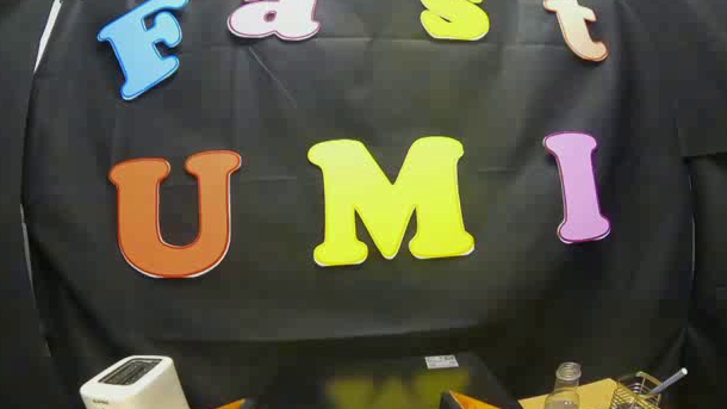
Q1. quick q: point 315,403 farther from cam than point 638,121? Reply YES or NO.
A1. NO

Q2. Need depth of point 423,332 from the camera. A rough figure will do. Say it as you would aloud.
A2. seventy centimetres

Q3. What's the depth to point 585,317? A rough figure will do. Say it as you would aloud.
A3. seventy-two centimetres

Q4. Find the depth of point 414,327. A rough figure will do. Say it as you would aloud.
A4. seventy centimetres

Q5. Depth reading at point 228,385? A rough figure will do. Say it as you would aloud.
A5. sixty-five centimetres

